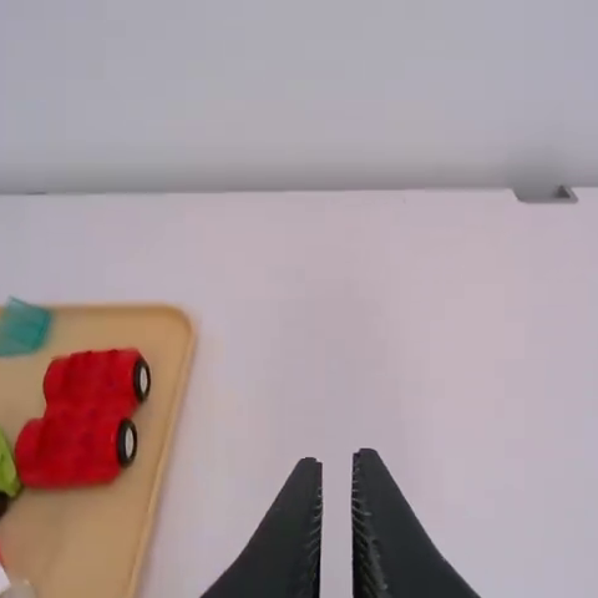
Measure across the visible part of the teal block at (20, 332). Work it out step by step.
Actual size ~ 4.1 cm
Opposite edges: (12, 357), (29, 304)
Apparent size = sqrt((29 - 12)**2 + (357 - 304)**2) = 56 px
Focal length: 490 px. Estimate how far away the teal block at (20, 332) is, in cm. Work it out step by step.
Distance = focal length * actual size / apparent size = 490 * 4.1 / 56 = 35.9 cm
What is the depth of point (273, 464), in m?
0.303
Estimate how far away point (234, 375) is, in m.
0.352
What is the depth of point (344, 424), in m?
0.324
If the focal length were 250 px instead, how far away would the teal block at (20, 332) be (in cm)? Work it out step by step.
Distance = focal length * actual size / apparent size = 250 * 4.1 / 56 = 18.3 cm
